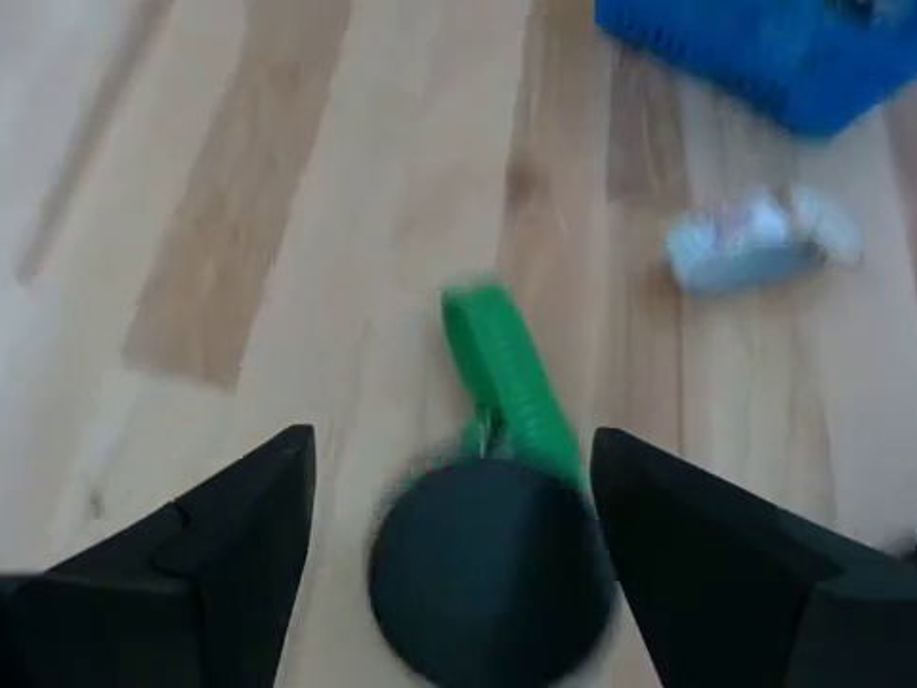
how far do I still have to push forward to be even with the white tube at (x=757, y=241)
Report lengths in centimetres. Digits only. 12.4
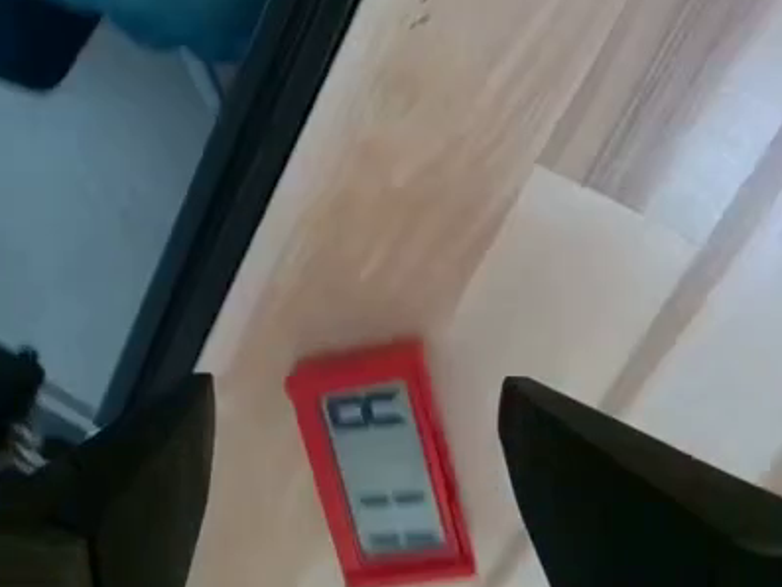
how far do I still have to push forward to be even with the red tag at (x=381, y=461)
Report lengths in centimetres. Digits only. 4.4
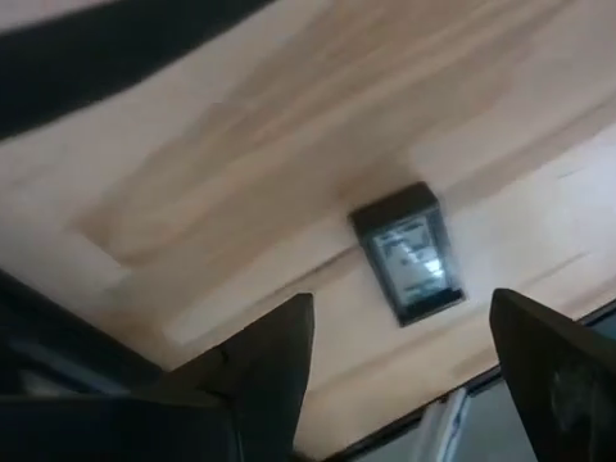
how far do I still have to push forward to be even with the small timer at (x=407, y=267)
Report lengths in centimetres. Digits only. 7.6
